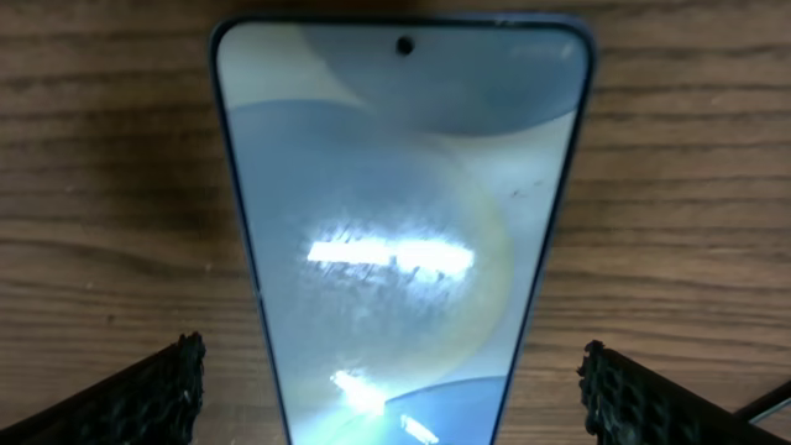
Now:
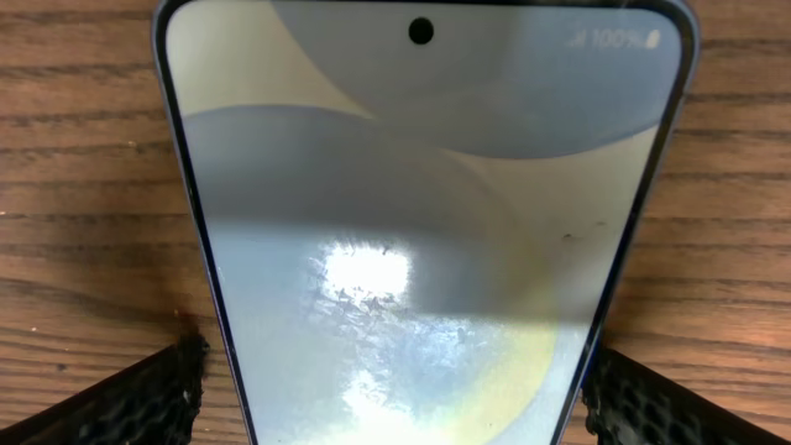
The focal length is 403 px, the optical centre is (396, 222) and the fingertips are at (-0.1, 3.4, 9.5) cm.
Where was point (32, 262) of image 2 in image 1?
[91, 230]
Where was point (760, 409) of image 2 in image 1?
[673, 331]
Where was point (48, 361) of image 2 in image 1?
[100, 313]
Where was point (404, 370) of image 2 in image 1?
[395, 312]
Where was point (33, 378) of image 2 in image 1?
[87, 329]
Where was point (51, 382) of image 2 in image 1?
[102, 332]
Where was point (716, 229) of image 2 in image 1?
[626, 188]
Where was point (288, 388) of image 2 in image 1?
[308, 340]
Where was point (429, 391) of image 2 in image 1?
[415, 324]
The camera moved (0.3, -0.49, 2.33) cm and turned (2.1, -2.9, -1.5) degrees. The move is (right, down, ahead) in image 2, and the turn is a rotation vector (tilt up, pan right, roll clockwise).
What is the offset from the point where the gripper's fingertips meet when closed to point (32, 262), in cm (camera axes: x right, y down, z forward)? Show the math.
Match in image 1: (91, 230)
Lens distortion: small
Corrected for the turn = (91, 230) rotated by (-2.1, 2.9, 1.5) degrees = (121, 237)
Disparity in x = 121 - 32 = 89 px
Pixels from centre = 121 - 396 = -275 px
Depth = (focal length × move right - pixels from centre × move ahead) / disparity = (403 × 0.3 - (-275) × 2.33) / 89 = (120.9 - (-640.75)) / 89 = 761.65 / 89 = 8.6 cm
Right of the camera = (x - centre x) × depth / focal length = (32 - 396) × 8.6 / 403 = -7.8 cm
Down from the camera = (y - centre y) × depth / focal length = (262 - 222) × 8.6 / 403 = 0.9 cm
From the fingertips = (right, down, depth) - fingertips = (-7.8, 0.9, 8.6) - (-0.1, 3.4, 9.5) = (-7.7, -2.5, -0.9) cm
Would the fingertips close on that exact spot? no
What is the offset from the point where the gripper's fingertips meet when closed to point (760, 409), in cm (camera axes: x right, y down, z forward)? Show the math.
Match in image 1: (673, 331)
Lens distortion: small
Corrected for the turn = (673, 331) rotated by (-2.1, 2.9, 1.5) degrees = (704, 359)
Disparity in x = 704 - 760 = -56 px
Pixels from centre = 704 - 396 = 308 px
Depth = (focal length × move right - pixels from centre × move ahead) / disparity = (403 × 0.3 - 308 × 2.33) / (-56) = (120.9 - 717.64) / (-56) = -596.74 / (-56) = 10.7 cm
Right of the camera = (x - centre x) × depth / focal length = (760 - 396) × 10.7 / 403 = 9.7 cm
Down from the camera = (y - centre y) × depth / focal length = (409 - 222) × 10.7 / 403 = 5.0 cm
From the fingertips = (right, down, depth) - fingertips = (9.7, 5.0, 10.7) - (-0.1, 3.4, 9.5) = (9.8, 1.6, 1.2) cm
Would the fingertips close on that exact spot? no
